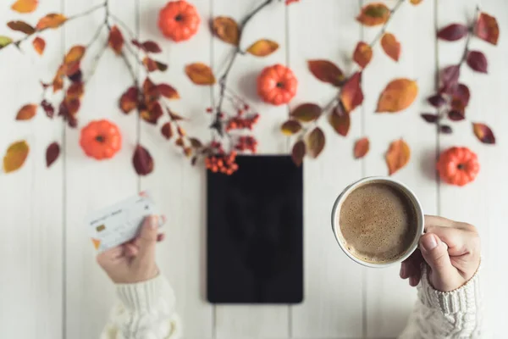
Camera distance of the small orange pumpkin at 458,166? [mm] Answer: 899 millimeters
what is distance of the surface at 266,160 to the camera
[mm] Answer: 911 millimeters
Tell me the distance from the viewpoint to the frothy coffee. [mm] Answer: 716 millimeters
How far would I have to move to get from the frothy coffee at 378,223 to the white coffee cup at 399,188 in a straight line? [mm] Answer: 42 millimeters
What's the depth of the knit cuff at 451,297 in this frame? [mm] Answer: 761 millimeters
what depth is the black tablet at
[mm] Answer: 913 millimeters
